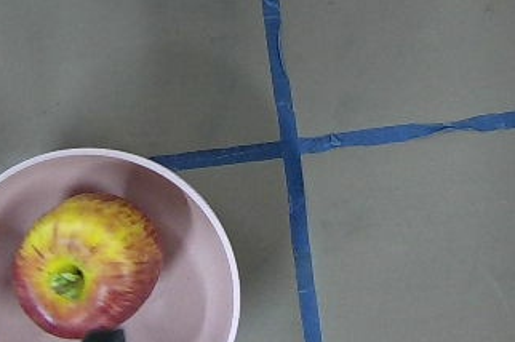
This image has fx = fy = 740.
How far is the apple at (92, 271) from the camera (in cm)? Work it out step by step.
Physical span ≈ 6.7 cm
Edge pixels: (39, 218), (133, 312)
Span in the image = √((133 - 39)² + (312 - 218)²) = 133 px
Distance from the camera = focal length · physical span / span in the image = 740 · 6.7 / 133 = 37.3 cm
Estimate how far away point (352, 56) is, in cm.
42.9
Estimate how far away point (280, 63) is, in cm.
42.9
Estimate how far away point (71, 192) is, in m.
0.408
